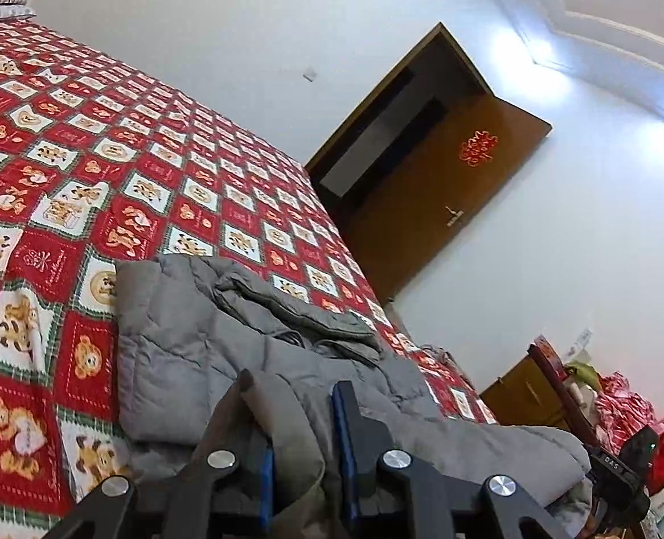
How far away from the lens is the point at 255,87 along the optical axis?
6.861 ft

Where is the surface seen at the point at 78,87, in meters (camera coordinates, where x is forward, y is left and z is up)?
(0.603, 0.597, 0.467)

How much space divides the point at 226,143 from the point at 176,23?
140.9 cm

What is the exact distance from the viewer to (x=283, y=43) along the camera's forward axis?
1.96 metres

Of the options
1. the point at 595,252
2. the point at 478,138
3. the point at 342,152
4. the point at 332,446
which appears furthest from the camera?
the point at 342,152

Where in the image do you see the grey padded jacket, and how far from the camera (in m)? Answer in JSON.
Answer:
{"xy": [187, 342], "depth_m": 0.301}

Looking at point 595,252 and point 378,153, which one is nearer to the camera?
point 595,252

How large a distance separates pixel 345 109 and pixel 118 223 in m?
2.33

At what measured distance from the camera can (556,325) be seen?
168.9 cm

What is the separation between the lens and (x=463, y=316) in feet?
7.10

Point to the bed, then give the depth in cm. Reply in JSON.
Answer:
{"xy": [16, 182], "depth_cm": 29.6}

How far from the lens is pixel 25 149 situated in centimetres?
34.6

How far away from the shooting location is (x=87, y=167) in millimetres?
427

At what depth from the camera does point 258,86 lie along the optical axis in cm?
209.5

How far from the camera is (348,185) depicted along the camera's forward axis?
4548 millimetres

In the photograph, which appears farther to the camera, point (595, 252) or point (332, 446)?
point (595, 252)

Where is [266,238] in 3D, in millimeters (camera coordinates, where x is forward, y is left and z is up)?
(695, 131, 64)

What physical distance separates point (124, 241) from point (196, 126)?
77.9 centimetres

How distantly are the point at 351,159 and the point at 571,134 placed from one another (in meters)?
2.80
